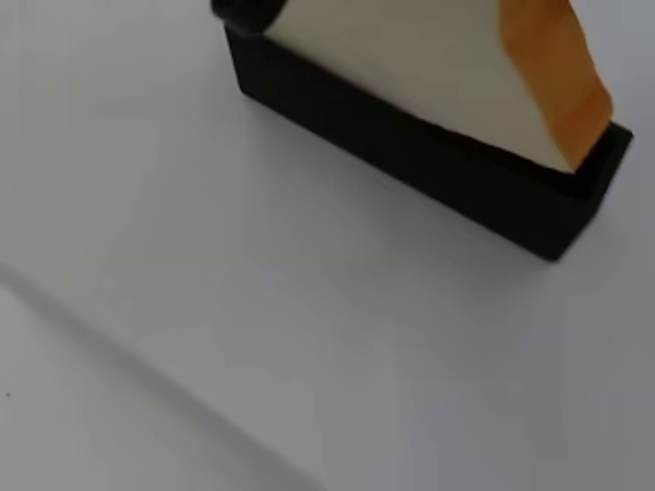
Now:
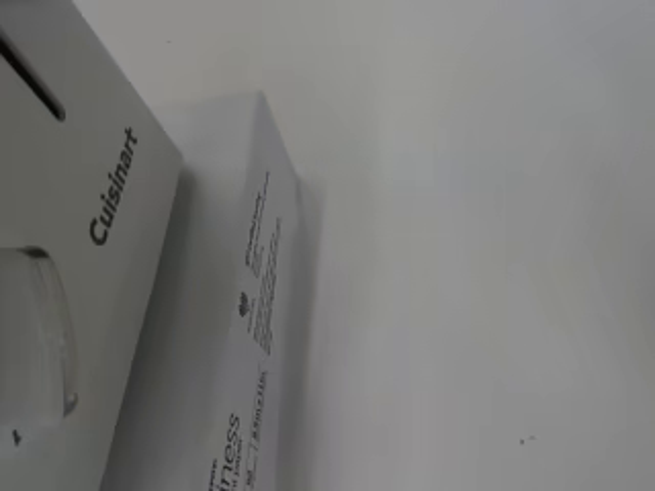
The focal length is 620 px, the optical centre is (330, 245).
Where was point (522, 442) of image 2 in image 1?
out of view
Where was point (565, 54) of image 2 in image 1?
out of view
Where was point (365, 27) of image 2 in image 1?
out of view
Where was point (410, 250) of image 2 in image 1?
out of view
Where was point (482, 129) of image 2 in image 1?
out of view
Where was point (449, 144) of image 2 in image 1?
out of view
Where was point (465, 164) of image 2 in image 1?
out of view
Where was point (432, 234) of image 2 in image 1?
out of view
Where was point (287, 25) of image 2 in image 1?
out of view
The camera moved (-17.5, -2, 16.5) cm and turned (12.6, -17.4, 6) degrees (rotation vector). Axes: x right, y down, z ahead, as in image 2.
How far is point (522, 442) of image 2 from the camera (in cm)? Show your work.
In image 1: out of view, so can't triangulate
Estimated depth ≈ 20.7 cm
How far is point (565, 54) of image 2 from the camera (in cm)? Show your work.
In image 1: out of view, so can't triangulate
Estimated depth ≈ 29.7 cm
